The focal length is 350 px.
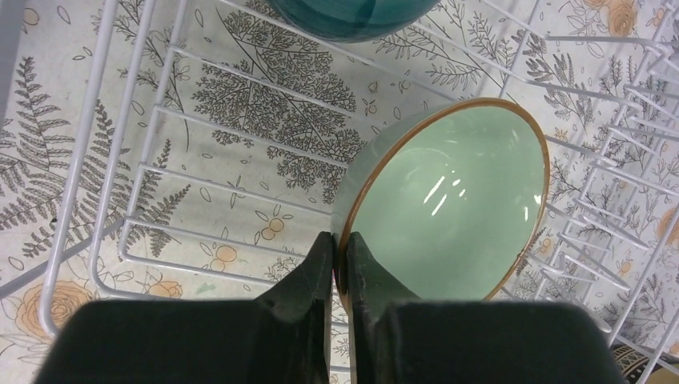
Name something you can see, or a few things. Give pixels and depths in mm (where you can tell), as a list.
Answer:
- white wire dish rack (152,168)
- pale green bowl (448,208): 188 mm

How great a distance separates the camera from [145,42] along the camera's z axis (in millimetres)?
177

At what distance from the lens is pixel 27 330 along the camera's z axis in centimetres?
19.9

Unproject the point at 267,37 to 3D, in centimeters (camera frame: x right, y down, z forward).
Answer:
(-4.3, -9.2, 19.8)

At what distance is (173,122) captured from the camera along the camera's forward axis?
7.70 inches

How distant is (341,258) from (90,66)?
171mm

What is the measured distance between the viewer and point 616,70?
0.918 ft

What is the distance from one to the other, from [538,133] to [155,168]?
19.2 centimetres

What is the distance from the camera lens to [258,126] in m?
0.209

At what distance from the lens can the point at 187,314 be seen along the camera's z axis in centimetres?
3.3

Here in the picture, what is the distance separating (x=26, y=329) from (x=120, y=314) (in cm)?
24.1

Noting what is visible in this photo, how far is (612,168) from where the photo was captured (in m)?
0.301

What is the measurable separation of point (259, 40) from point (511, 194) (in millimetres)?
164

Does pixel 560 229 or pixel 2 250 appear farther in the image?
pixel 560 229

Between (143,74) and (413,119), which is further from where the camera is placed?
(143,74)

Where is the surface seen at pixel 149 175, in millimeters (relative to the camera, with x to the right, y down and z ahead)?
(-112, -12, 199)

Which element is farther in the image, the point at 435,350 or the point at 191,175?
the point at 191,175

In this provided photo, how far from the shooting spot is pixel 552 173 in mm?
287
